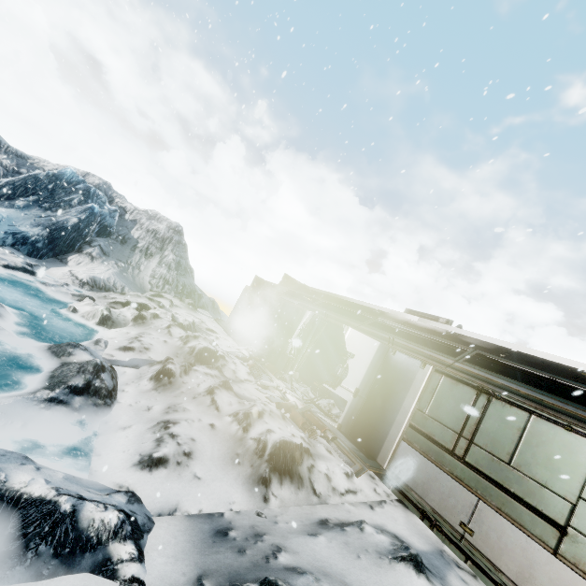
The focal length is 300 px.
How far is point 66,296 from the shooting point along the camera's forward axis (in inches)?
457

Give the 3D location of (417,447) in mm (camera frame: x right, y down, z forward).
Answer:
(2743, 3406, 6565)

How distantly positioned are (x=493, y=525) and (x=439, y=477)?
1065 millimetres

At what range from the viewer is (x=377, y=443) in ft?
24.7

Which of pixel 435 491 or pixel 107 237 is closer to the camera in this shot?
pixel 435 491

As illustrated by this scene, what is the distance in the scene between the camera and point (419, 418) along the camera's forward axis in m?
6.82

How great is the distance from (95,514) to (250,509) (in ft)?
7.31

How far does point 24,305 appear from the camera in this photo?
9.65m

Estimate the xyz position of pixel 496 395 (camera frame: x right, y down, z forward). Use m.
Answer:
(3.99, 2.02, 5.83)

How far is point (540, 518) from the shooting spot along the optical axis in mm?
4633

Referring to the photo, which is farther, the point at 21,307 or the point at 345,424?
the point at 21,307

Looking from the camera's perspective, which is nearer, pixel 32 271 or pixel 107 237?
pixel 32 271

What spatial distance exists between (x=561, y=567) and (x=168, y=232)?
23126 mm

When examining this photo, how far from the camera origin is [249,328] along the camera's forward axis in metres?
16.2

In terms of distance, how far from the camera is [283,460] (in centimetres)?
553

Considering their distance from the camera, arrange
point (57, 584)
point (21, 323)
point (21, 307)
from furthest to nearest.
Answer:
point (21, 307) > point (21, 323) > point (57, 584)

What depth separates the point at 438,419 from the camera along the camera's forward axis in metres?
6.48

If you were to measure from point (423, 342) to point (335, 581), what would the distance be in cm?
1156

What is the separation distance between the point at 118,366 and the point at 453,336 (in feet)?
33.4

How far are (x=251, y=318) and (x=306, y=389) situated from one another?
22.4ft

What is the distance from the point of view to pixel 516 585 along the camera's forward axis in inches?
178

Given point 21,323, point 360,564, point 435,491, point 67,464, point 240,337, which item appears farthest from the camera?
point 240,337

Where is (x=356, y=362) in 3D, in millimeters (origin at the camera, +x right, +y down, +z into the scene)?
(1839, 2007, 8598)
